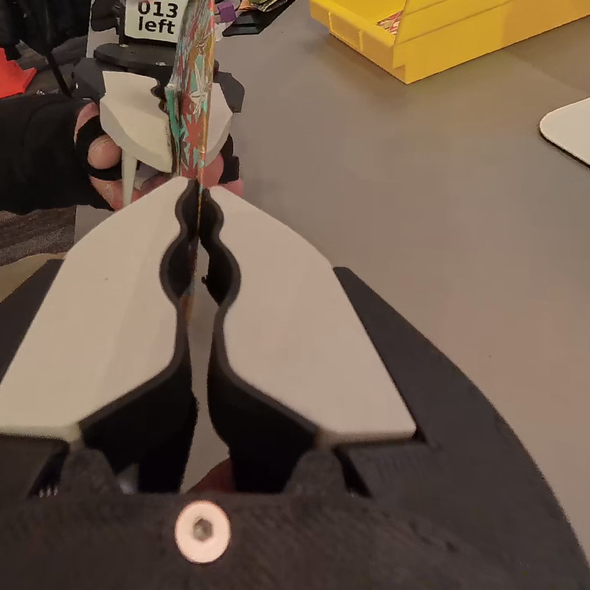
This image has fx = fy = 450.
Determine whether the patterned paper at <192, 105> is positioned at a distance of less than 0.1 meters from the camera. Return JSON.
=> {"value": false}
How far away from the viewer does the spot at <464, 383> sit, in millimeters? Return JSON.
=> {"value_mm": 81}
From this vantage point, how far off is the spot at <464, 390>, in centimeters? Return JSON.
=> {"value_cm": 8.0}
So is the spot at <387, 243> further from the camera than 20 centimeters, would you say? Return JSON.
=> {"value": true}
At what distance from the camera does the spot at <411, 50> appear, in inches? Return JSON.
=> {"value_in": 17.1}
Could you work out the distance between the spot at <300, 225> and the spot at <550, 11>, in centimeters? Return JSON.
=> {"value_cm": 34.7}
